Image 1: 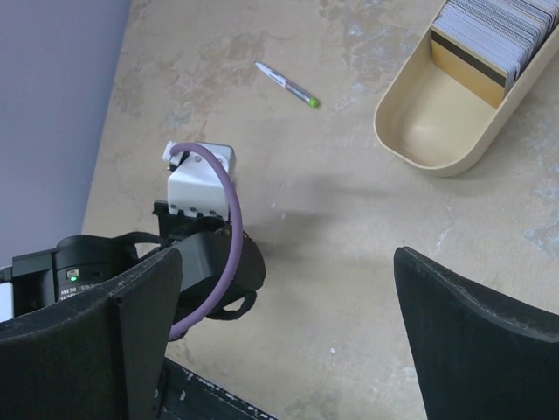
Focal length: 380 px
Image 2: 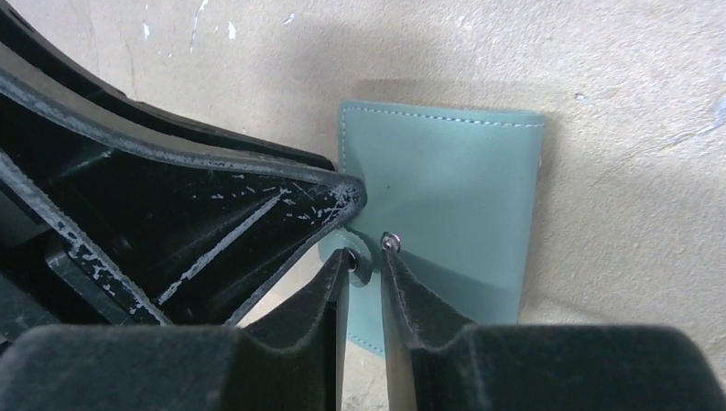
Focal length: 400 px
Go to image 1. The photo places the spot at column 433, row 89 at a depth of 0.37 m.
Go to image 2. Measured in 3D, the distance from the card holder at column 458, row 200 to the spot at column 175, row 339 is 0.11 m.
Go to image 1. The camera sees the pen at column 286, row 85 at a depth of 0.49 m.
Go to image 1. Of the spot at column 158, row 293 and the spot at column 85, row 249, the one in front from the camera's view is the spot at column 158, row 293.
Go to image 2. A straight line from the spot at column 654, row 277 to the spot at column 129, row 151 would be 0.15 m long.
